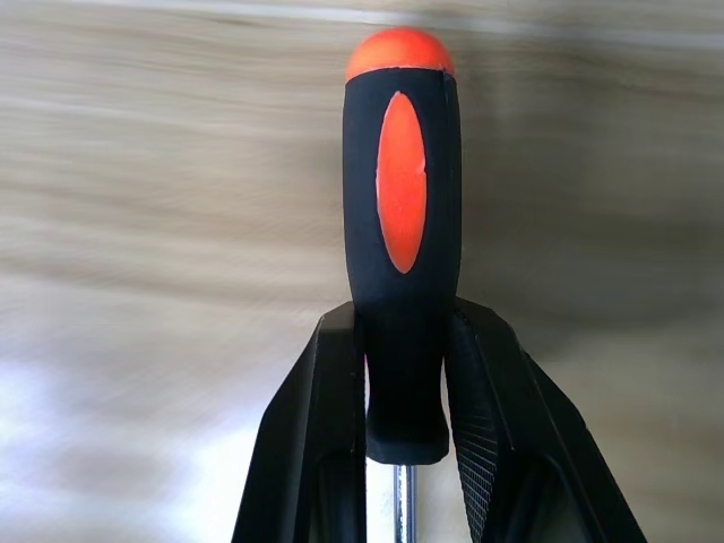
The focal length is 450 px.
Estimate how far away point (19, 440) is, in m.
0.134
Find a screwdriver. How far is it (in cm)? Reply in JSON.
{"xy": [402, 260], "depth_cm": 8.4}
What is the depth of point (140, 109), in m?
0.125
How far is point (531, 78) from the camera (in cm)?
11.2
